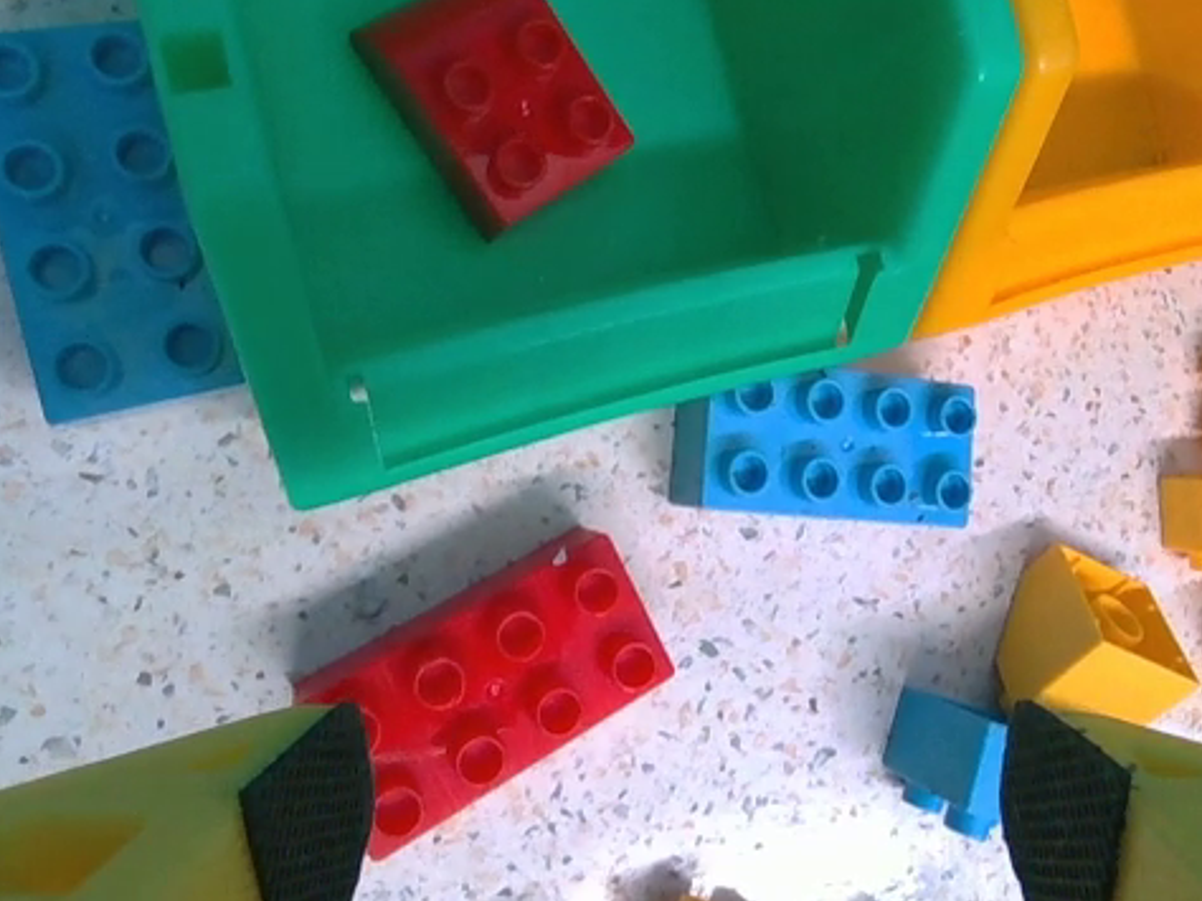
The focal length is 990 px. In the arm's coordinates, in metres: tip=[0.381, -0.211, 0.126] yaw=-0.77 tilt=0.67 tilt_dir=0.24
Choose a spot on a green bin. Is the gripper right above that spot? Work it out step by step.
Green bin: at (878, 95)
Spot straight below the gripper: (494, 622)
Error right in the picture ≈ 0.059 m
Error up in the picture ≈ 0.095 m
Picture right, in the arm's axes = (cos(yaw), sin(yaw)) = (cos(-0.77), sin(-0.77)) = (0.718, -0.696)
Picture up, in the arm's axes = (-sin(yaw), cos(yaw)) = (0.696, 0.718)
Move = error right * picture right + error up * picture up = 0.059 * (0.718, -0.696) + 0.095 * (0.696, 0.718) = (0.108, 0.027) m
Target = tip + move = (0.381, -0.211) + (0.108, 0.027) = (0.489, -0.184) m
Distance to move = sqrt(0.108^2 + 0.027^2) = 0.111 m
Lined up (within 0.02 m)? 0.111 >= 0.02, so no
